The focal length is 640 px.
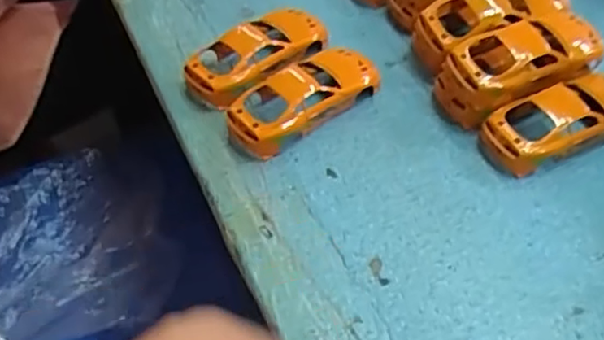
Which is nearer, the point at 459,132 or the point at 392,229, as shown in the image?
the point at 392,229

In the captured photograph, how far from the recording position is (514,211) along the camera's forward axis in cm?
43.9

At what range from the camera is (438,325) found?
0.385 m

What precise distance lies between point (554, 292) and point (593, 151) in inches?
5.18

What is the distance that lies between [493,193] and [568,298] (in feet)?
0.297

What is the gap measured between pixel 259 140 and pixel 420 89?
5.78 inches

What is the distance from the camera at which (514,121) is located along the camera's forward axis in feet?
1.632

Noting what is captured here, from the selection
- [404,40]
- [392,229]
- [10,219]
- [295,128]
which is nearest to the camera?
[392,229]

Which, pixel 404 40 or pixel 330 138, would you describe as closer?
pixel 330 138

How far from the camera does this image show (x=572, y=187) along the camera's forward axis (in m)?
0.453

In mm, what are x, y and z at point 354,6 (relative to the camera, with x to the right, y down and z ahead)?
(49, -151, 597)

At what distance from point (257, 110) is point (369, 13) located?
0.530ft

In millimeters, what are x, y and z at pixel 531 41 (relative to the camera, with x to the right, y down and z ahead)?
(181, -101, 502)

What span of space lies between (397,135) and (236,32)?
0.160 m

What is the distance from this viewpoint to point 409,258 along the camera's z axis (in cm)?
41.7

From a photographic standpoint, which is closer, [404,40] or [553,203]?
[553,203]

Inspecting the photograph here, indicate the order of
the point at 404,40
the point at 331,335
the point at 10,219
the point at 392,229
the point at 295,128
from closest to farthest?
1. the point at 331,335
2. the point at 392,229
3. the point at 295,128
4. the point at 404,40
5. the point at 10,219

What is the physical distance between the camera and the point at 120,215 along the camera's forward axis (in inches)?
29.14

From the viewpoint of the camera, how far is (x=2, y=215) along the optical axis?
76.3cm

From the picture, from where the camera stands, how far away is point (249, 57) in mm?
512

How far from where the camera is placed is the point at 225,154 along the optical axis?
478 mm

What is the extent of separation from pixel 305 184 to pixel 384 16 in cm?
21.1

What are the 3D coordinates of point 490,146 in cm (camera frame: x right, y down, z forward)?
(14.1, -1.8, 47.4)
